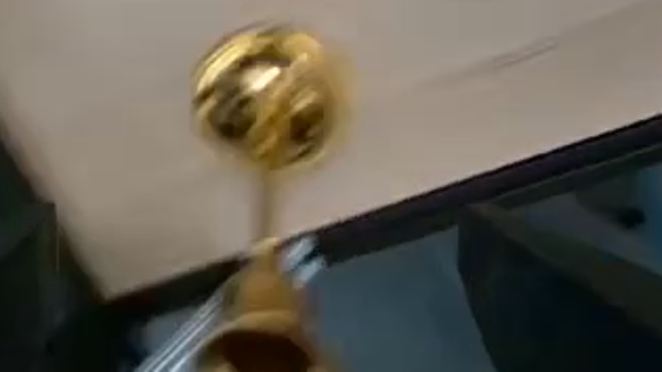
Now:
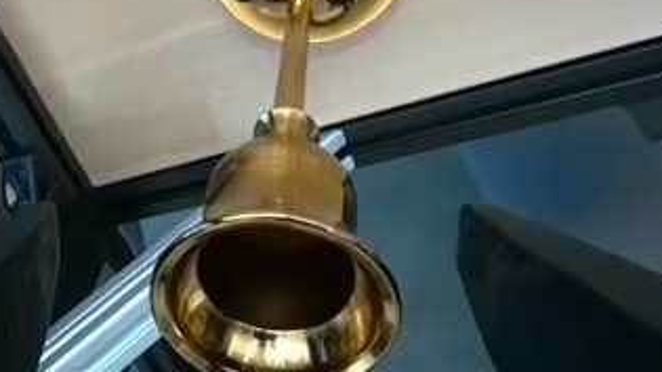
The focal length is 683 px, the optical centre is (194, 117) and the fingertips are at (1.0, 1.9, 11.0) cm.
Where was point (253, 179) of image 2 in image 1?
[243, 299]
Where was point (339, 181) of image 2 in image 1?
[300, 294]
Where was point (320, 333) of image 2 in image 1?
out of view
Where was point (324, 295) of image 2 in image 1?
[292, 366]
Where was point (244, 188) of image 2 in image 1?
[238, 305]
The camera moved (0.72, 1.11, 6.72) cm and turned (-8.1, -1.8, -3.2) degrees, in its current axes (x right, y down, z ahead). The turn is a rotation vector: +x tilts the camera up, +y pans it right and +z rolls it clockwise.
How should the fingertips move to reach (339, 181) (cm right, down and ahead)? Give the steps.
Same point in image 1: (300, 294)
Lens distortion: small
Without the rotation = (300, 294) rotated by (8.1, 1.8, 3.2) degrees = (312, 201)
Disparity in x = 312 - 339 = -27 px
Pixels from centre = 312 - 194 = 118 px
Depth = (focal length × move right - pixels from centre × move ahead) / disparity = (683 × 0.72 - 118 × 6.72) / (-27) = (491.76 - 792.96) / (-27) = -301.2 / (-27) = 11.2 cm
Right of the camera = (x - centre x) × depth / focal length = (339 - 194) × 11.2 / 683 = 2.4 cm
Down from the camera = (y - centre y) × depth / focal length = (181 - 117) × 11.2 / 683 = 1.0 cm
Offset = (right, down, depth) - fingertips = (2.4, 1.0, 11.2) - (1.0, 1.9, 11.0) = (1.4, -0.9, 0.2) cm
Would closing now pinch that exact spot? yes
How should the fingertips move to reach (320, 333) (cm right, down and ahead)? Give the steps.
Same point in image 1: out of view, so can't triangulate
Depth ≈ 9.3 cm
Right of the camera = (x - centre x) × depth / focal length = (320 - 194) × 9.3 / 683 = 1.7 cm
Down from the camera = (y - centre y) × depth / focal length = (333 - 117) × 9.3 / 683 = 2.9 cm
Offset = (right, down, depth) - fingertips = (1.7, 2.9, 9.3) - (1.0, 1.9, 11.0) = (0.7, 1.0, -1.7) cm
Would closing now pinch that exact spot? yes
